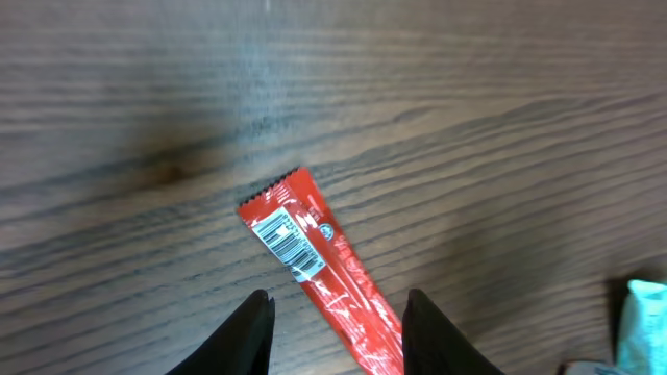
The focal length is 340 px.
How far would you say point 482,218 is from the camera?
0.636ft

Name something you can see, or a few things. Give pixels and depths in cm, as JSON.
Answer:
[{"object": "red packet", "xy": [324, 272], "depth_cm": 16.0}]

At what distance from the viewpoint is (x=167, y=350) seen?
14.0 centimetres

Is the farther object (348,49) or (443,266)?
(443,266)

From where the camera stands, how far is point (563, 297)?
0.23 meters

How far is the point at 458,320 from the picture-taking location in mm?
197

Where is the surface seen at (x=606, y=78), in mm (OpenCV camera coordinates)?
(176, -72, 218)

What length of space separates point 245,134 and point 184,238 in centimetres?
4.9

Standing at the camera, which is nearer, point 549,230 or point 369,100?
point 369,100

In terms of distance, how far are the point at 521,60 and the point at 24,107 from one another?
0.23 m

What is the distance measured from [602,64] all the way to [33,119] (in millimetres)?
298

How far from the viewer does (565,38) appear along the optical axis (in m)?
0.20

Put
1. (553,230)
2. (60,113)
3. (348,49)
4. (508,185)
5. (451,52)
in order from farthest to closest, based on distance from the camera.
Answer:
(553,230)
(508,185)
(451,52)
(348,49)
(60,113)

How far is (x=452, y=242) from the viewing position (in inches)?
7.41

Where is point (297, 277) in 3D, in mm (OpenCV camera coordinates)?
(-17, 41, 156)

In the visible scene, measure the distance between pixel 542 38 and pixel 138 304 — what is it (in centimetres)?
24.6

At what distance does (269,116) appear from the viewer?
0.469ft

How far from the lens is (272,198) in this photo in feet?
0.48
